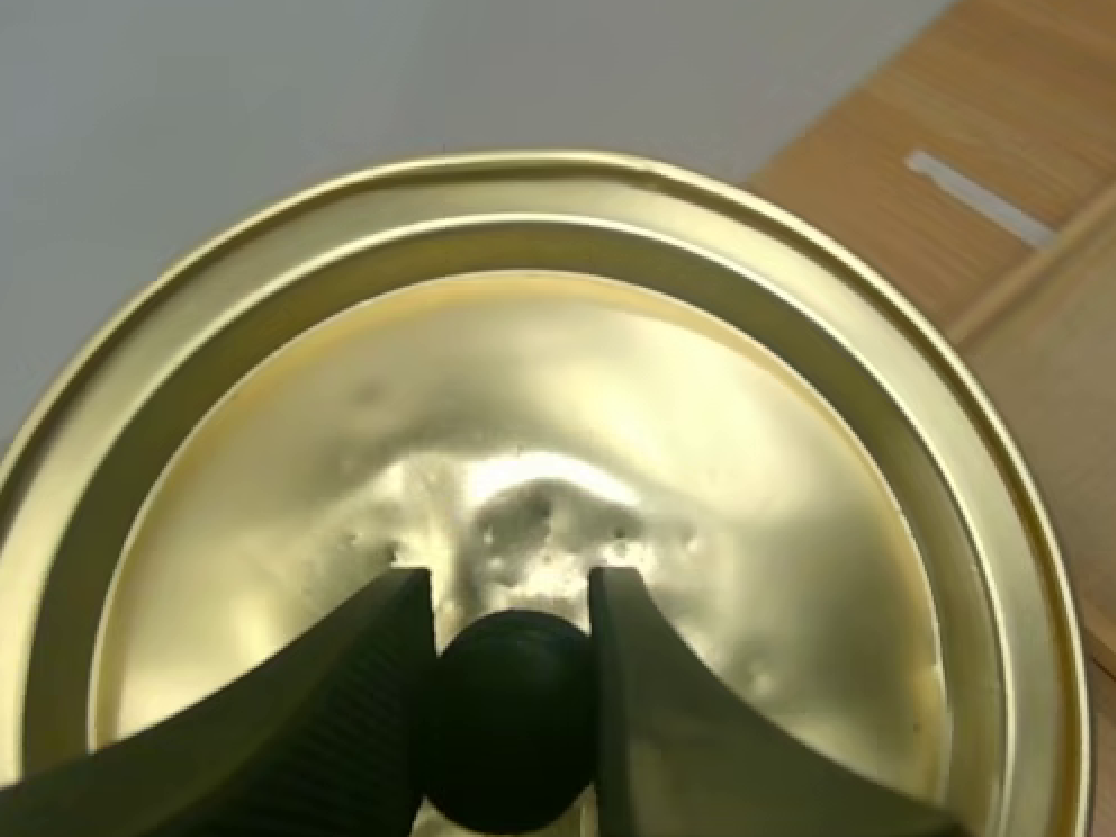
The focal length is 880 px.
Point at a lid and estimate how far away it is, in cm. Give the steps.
Position in the image: (507, 372)
Opposite edges: (10, 454), (1057, 563)
Span in the image = √((1057 − 10)² + (563 − 454)²) = 1053 px
Actual span ≈ 16.1 cm
Depth = focal length × actual span ÷ span in the image = 880 × 16.1 ÷ 1053 = 13.5 cm
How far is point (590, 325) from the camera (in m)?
0.15
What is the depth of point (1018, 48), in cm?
45.0
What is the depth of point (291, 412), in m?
0.15
